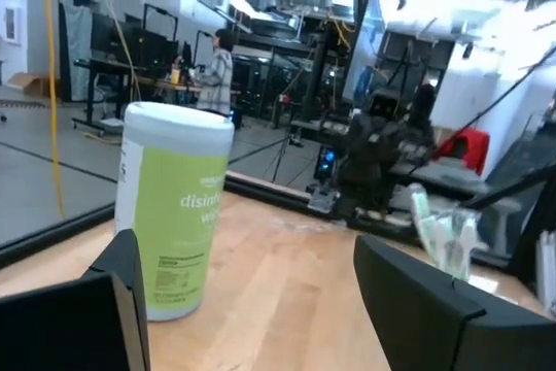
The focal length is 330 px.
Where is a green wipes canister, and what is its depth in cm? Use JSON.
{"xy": [177, 137], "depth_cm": 29.9}
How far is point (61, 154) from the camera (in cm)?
371.7
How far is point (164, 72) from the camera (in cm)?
510.0
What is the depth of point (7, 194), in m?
2.54
